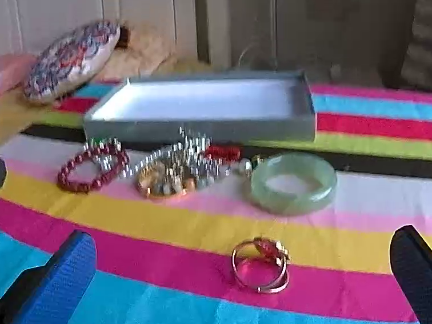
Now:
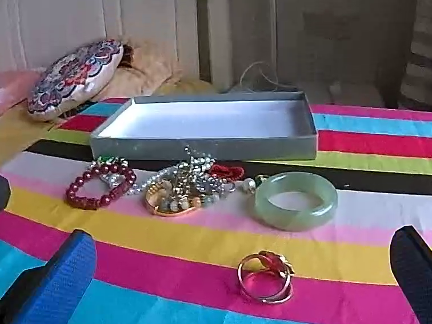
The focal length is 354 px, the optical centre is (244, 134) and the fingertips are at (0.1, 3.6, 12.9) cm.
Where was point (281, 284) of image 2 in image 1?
[277, 272]
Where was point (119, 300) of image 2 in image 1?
[111, 289]
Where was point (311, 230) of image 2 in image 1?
[309, 214]
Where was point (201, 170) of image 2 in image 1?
[196, 151]
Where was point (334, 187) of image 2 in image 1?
[333, 170]
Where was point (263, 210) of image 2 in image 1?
[259, 194]
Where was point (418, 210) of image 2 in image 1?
[421, 196]
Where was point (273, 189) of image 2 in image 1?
[270, 172]
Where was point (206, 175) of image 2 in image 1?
[200, 156]
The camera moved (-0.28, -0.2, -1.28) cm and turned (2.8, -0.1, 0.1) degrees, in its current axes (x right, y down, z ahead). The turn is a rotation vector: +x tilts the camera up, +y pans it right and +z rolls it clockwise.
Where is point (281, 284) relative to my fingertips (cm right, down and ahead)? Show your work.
Match in image 1: (277, 272)
Lens distortion: too large to triangulate
Estimated depth ≈ 24.1 cm
Right of the camera ≈ 2.7 cm
Down from the camera ≈ 11.0 cm
Offset = (right, down, depth) − fingertips = (2.7, 11.0, 24.1) − (0.1, 3.6, 12.9) = (2.6, 7.4, 11.2) cm
Would the fingertips close on that exact spot? no
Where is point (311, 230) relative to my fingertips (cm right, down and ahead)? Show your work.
Match in image 1: (309, 214)
Lens distortion: small
Without the rotation = (309, 214) rotated by (-2.8, 0.1, -0.1) degrees = (311, 232)
Parallax in y = 232 − 230 = 2 px, too small to triangulate
Estimated depth ≈ 29.9 cm
Right of the camera ≈ 5.9 cm
Down from the camera ≈ 8.4 cm
Offset = (right, down, depth) − fingertips = (5.9, 8.4, 29.9) − (0.1, 3.6, 12.9) = (5.8, 4.8, 17.0) cm
Would the fingertips close on that exact spot? no
